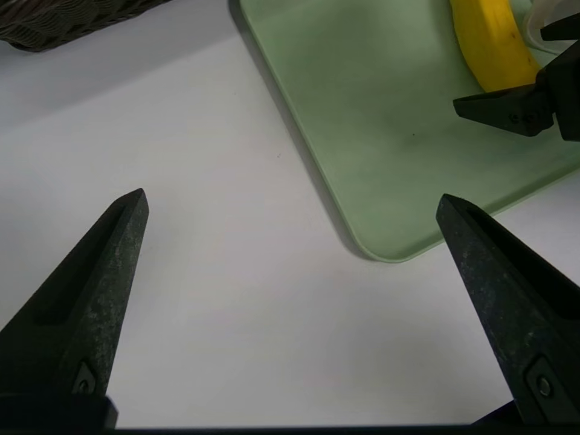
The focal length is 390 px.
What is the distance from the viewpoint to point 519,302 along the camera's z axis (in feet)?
0.28

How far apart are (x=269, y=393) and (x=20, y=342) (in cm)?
25.4

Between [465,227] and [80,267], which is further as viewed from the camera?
[465,227]

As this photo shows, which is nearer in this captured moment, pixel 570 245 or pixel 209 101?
pixel 209 101

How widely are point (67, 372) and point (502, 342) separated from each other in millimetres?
94

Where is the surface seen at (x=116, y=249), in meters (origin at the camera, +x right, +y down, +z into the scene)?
(-0.043, 0.008, 0.093)

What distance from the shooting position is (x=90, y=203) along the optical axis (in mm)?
288

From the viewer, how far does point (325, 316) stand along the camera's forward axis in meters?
0.30

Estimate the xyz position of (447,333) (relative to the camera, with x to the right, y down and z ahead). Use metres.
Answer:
(0.125, 0.093, 0.318)

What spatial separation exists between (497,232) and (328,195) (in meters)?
0.21

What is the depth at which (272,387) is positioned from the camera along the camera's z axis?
293mm

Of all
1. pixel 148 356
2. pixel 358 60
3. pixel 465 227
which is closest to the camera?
pixel 465 227

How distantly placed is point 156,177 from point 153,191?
0.038 feet

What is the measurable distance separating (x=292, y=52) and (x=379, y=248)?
0.577 ft

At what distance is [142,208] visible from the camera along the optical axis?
0.387 ft

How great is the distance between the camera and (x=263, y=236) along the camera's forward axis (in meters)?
0.30

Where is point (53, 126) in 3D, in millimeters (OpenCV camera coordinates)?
(-185, -71, 291)

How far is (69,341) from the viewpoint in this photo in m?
0.07

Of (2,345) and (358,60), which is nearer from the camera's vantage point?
(2,345)

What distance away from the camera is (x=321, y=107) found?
0.32m

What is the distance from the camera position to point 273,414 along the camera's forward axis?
0.956ft

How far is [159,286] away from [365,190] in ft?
0.58

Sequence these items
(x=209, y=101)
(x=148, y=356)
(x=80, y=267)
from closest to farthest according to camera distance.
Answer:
(x=80, y=267) < (x=148, y=356) < (x=209, y=101)
